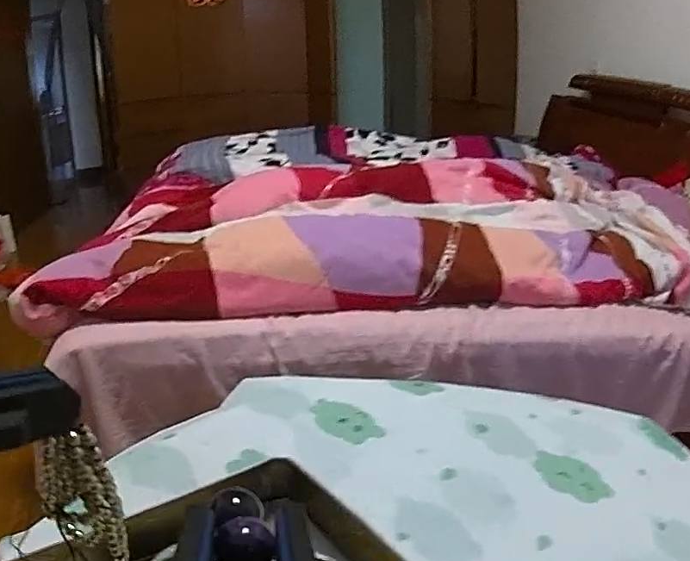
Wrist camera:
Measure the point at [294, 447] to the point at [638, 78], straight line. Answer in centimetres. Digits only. 271.2
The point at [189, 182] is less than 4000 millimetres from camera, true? Yes
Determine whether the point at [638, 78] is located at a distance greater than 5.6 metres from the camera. No
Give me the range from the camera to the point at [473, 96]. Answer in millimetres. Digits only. 3365
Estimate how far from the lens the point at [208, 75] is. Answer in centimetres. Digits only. 305.1
